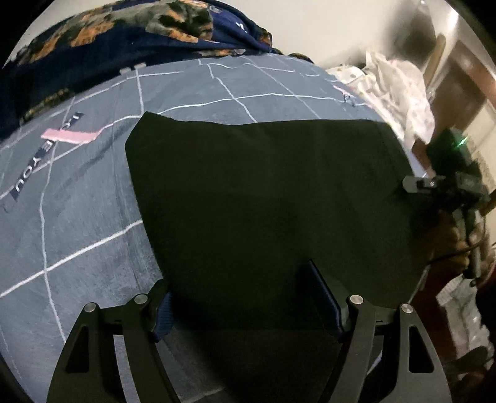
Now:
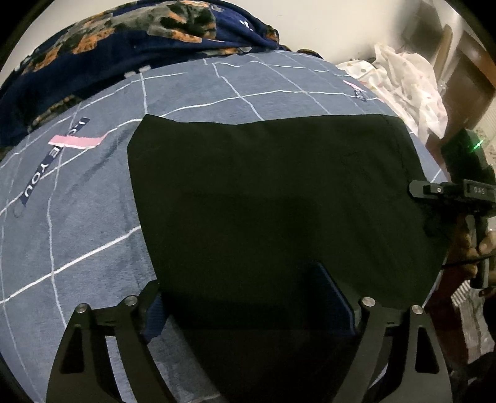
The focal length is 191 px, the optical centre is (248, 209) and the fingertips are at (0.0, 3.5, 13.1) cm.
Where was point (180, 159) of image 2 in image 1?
[178, 155]
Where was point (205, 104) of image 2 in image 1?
[200, 104]
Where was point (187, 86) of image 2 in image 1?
[182, 86]
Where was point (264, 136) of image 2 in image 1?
[261, 137]
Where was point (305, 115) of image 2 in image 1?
[296, 118]
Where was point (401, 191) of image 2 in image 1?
[390, 190]
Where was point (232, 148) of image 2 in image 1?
[231, 148]
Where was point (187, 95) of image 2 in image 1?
[182, 94]
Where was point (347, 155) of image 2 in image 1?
[339, 156]
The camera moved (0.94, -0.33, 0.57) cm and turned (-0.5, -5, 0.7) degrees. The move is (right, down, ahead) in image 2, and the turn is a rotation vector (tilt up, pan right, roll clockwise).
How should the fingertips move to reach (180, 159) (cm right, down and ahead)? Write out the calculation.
Match in image 1: (178, 155)
Lens distortion: too large to triangulate
Depth ≈ 13.7 cm
Right of the camera ≈ -5.2 cm
Down from the camera ≈ -3.9 cm
From the fingertips = (right, down, depth) − fingertips = (-5.2, -3.9, 13.7) − (0.0, 3.5, 13.1) = (-5.2, -7.4, 0.6) cm
Between the fingers? no
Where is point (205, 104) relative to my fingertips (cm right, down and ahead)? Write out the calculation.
Match in image 1: (200, 104)
Lens distortion: too large to triangulate
Depth ≈ 20.3 cm
Right of the camera ≈ -5.3 cm
Down from the camera ≈ -12.8 cm
From the fingertips = (right, down, depth) − fingertips = (-5.3, -12.8, 20.3) − (0.0, 3.5, 13.1) = (-5.3, -16.3, 7.2) cm
Between the fingers? no
